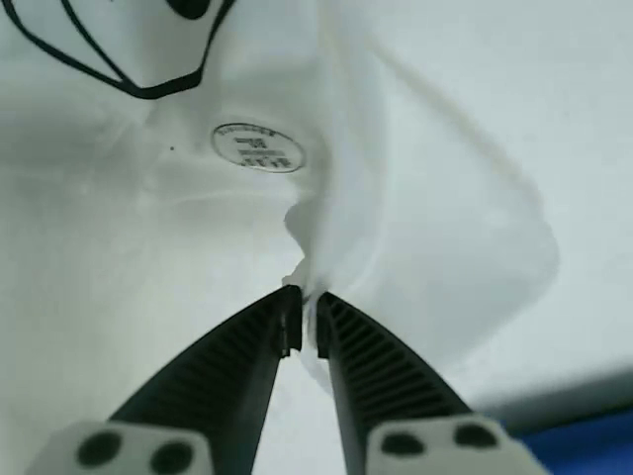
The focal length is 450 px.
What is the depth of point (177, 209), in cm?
19.6
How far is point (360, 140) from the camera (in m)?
0.176
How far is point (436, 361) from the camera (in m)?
0.227
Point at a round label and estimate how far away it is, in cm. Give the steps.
Position in the image: (258, 147)
Endpoints: (212, 137), (305, 157)
Span in the image = sqrt((305 - 212)^2 + (157 - 137)^2) = 95 px
True span: about 3.6 cm
Depth = focal length * true span / span in the image = 450 * 3.6 / 95 = 17.1 cm
